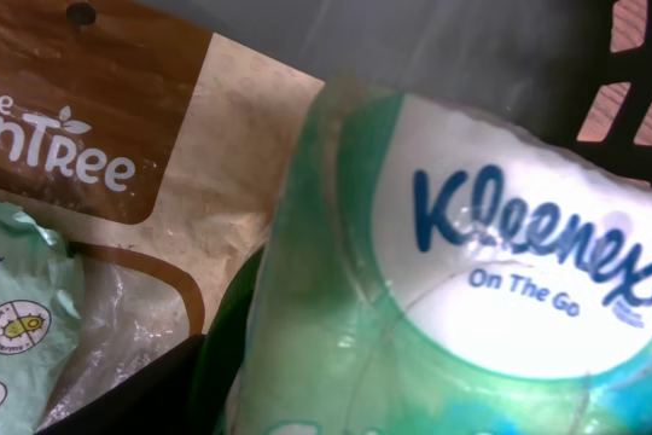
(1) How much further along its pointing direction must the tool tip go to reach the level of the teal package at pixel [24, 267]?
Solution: 0.018 m
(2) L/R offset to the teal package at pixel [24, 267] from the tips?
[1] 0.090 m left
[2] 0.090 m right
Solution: [1]
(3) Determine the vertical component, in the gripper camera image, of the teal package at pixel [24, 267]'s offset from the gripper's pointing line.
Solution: 0.014 m up
